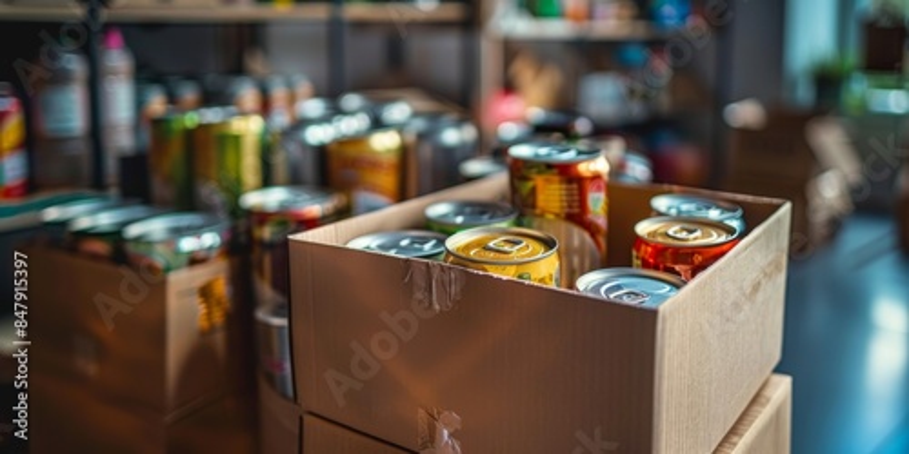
The can with red label at (562, 191) sits 855 millimetres from the camera.
Of the can with yellow label at (506, 253) and the spot at pixel (48, 335), the camera is farther from the spot at pixel (48, 335).
Between the spot at pixel (129, 180) and the spot at pixel (86, 309), the object deeper in the scene is the spot at pixel (129, 180).
